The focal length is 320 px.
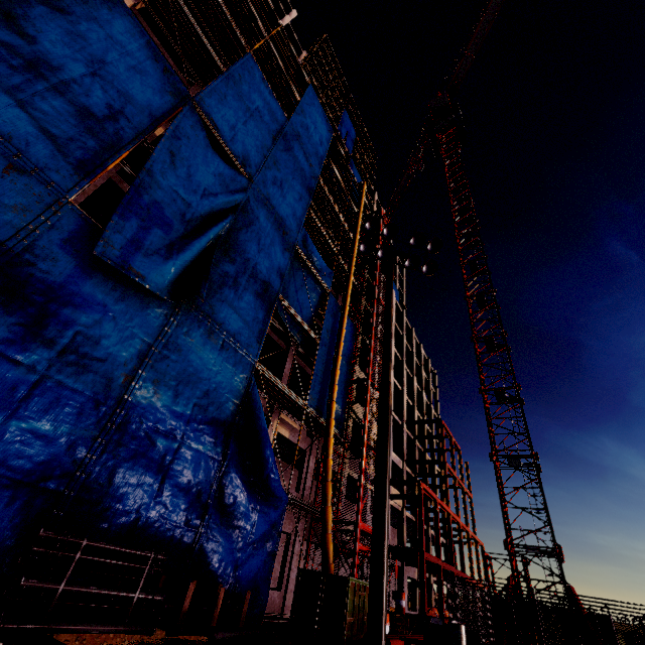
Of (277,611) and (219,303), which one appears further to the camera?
(277,611)

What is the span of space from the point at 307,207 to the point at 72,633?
20.0 metres

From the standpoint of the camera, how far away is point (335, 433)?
58.5ft

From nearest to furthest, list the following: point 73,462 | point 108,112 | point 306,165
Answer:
point 73,462 → point 108,112 → point 306,165

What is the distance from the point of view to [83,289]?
828cm

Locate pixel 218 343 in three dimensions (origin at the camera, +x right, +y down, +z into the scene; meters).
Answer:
(-3.82, 0.76, 11.82)

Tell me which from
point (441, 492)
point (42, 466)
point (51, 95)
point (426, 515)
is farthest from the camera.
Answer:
point (441, 492)

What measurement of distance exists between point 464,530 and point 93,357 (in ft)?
123

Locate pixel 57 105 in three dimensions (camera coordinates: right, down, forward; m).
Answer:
(-7.13, -5.85, 8.69)

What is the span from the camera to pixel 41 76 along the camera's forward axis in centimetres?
849

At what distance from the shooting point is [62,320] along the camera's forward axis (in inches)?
305

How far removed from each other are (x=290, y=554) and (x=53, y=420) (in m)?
13.0

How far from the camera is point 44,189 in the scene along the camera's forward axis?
8.00m

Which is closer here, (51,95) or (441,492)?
(51,95)

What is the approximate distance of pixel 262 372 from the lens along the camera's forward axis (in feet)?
44.9

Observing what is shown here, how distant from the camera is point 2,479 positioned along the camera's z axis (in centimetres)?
632

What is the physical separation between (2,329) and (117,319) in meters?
2.36

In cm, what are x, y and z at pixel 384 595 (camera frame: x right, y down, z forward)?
(113, 497, 588)

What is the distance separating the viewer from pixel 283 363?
59.8 feet

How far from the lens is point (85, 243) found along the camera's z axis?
855 centimetres

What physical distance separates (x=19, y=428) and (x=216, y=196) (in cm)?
979

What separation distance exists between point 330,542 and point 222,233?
13.1 meters
